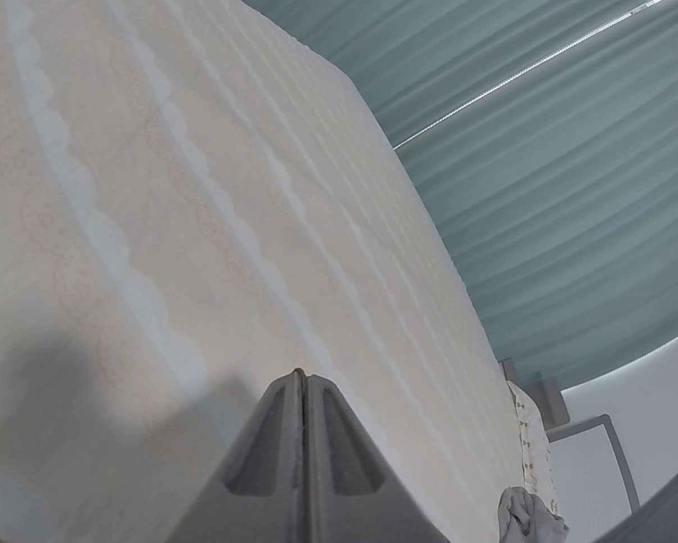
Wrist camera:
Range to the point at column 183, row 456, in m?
From where the picture was taken, the point at column 183, row 456 is about 0.092 m away.
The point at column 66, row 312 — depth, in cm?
The point at column 66, row 312 lies at roughly 7.4 cm from the camera.
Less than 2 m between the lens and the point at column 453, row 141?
yes
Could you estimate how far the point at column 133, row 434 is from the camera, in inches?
In this image, the depth of the point at column 133, row 434 is roughly 3.2 in.
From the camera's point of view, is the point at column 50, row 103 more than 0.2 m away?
no
